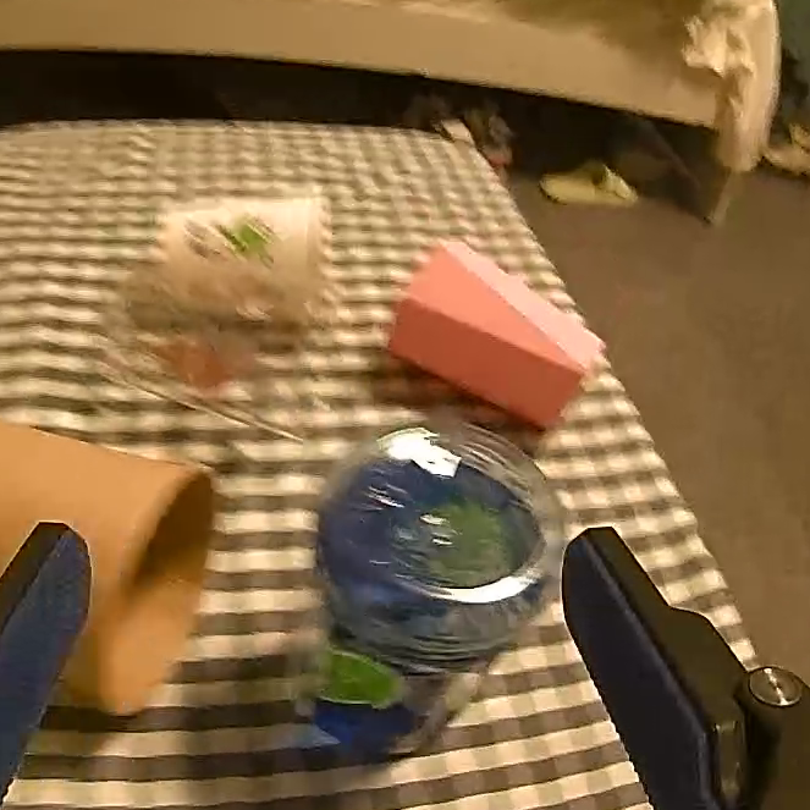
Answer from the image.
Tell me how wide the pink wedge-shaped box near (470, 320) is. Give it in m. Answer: Probably around 0.059 meters.
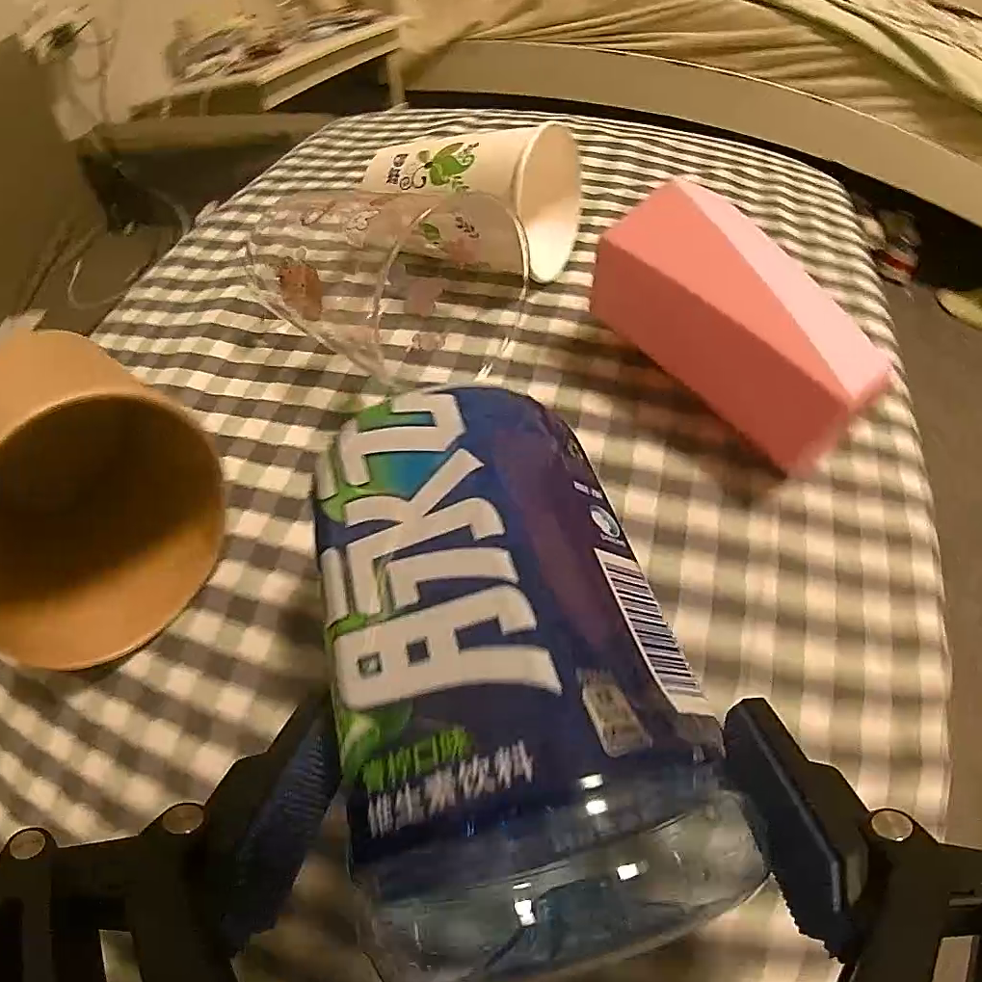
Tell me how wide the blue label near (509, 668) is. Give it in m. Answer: Probably around 0.059 meters.
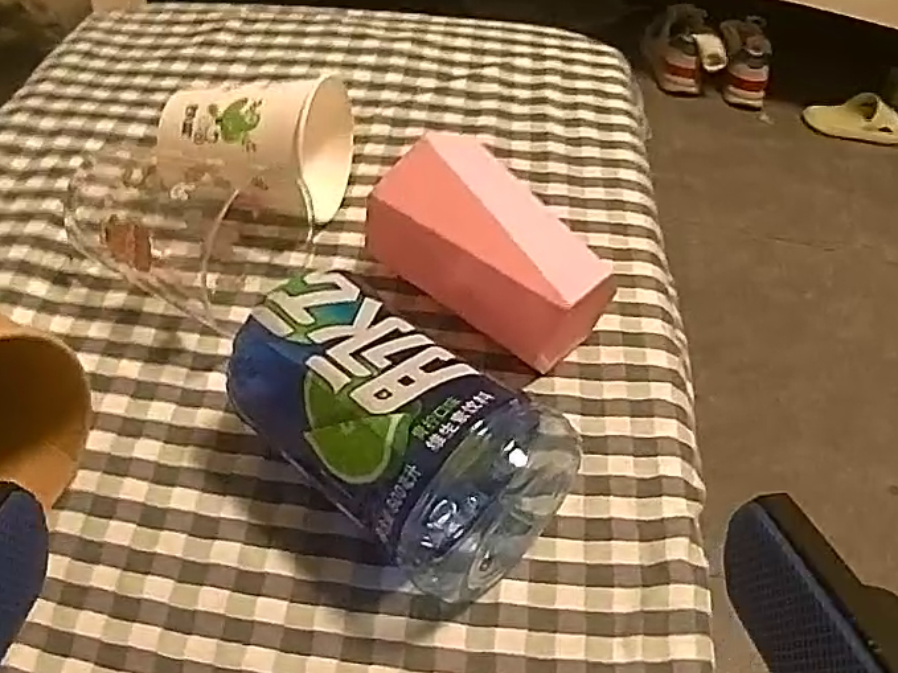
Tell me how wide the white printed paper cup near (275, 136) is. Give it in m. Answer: Probably around 0.058 meters.
